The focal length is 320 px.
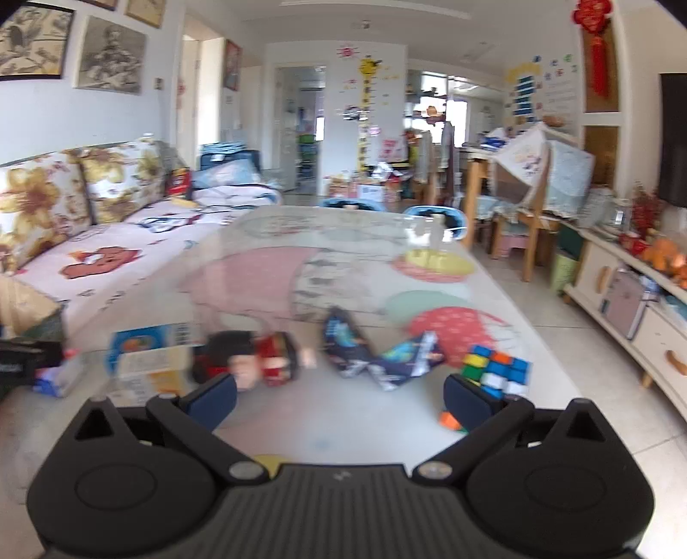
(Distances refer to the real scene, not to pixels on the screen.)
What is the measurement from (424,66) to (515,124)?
2038 millimetres

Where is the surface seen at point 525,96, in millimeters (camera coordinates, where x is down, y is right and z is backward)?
(-1822, 1619, -2053)

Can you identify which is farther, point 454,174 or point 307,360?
point 454,174

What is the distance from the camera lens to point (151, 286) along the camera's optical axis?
0.41 m

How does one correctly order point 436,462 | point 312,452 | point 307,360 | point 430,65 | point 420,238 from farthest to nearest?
point 430,65 > point 420,238 > point 307,360 > point 312,452 > point 436,462

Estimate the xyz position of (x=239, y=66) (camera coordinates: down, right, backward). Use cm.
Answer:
(-241.1, -103.3, -248.6)

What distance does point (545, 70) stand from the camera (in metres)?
1.64

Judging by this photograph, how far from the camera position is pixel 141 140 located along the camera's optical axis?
3.827 ft

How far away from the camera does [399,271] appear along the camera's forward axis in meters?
0.50

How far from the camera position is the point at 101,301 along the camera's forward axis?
52.0 centimetres

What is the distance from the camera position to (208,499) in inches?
1.78

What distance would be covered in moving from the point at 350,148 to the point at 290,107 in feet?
3.87

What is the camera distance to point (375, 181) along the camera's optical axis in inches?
146.21

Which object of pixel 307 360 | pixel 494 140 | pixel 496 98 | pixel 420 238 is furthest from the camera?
pixel 496 98

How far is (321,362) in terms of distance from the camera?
0.930 feet

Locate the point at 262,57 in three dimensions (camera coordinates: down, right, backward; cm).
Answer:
(-304.7, -97.9, -303.3)

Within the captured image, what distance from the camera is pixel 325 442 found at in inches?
7.92

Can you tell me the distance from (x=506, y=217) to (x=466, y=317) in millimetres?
1755

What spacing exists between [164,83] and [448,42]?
3.12 metres

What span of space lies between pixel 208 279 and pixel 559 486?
1.520 ft

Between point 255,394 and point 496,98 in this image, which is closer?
point 255,394

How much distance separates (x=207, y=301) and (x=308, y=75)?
4.54 m

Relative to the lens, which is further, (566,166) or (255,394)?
(566,166)
